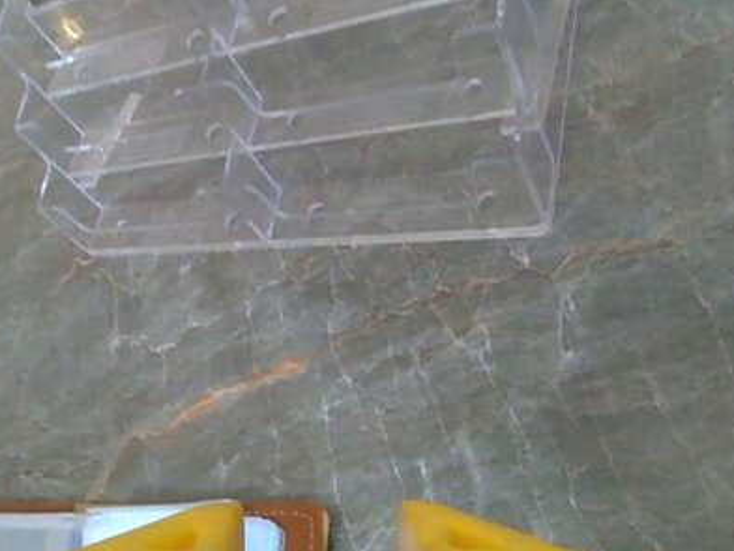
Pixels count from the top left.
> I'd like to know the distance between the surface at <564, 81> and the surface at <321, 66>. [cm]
7.7 centimeters.
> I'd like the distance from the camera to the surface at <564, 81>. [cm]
22.7 centimeters.
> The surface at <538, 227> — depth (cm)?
21.0 centimeters.
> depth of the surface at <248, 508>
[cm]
21.2 centimeters.
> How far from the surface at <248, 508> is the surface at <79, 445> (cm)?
8.7 centimeters.
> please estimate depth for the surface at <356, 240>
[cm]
24.0 centimeters.
